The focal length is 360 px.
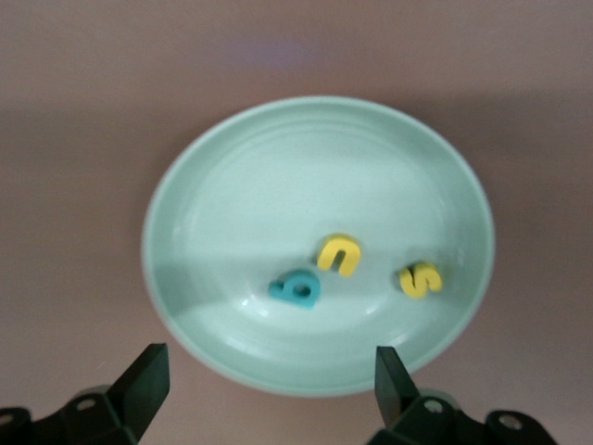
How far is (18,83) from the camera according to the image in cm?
18.6

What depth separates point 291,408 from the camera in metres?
0.295

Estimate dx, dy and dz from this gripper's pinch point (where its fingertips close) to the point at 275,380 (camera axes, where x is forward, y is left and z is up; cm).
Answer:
(9.0, 0.6, -5.1)

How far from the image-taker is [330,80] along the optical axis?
18.5 cm

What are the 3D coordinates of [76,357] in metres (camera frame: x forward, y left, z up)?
(0.272, 0.170, -0.102)

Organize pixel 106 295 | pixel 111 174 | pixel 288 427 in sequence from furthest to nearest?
1. pixel 288 427
2. pixel 106 295
3. pixel 111 174

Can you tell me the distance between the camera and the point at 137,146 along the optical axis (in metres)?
0.201

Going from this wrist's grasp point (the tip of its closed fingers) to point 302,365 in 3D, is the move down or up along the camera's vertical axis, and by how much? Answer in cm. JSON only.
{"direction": "down", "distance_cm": 4.2}

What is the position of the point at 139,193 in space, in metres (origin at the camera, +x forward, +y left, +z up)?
(0.213, 0.095, 0.018)

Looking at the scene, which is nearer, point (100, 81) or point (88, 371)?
point (100, 81)

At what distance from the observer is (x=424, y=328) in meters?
0.238

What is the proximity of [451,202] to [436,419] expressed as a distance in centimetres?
13.3

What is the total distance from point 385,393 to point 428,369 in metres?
0.168

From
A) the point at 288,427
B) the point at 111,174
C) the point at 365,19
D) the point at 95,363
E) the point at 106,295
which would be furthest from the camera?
the point at 288,427

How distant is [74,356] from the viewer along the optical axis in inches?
10.69

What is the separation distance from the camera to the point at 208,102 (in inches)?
7.48

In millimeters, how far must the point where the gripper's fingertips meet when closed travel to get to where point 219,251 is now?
84

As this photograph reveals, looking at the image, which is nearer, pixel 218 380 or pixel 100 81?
pixel 100 81

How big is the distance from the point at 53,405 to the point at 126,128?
0.253 metres

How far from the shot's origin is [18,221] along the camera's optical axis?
0.221m

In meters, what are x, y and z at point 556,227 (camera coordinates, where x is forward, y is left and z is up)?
(0.221, -0.160, -0.002)

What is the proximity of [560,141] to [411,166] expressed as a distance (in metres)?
0.084

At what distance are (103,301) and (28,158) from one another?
10.4 centimetres

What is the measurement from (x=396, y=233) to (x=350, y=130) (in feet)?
0.233

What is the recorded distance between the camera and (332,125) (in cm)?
18.8

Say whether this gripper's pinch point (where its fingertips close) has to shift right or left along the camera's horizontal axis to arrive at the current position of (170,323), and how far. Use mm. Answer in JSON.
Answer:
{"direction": "left", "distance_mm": 69}

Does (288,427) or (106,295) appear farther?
(288,427)
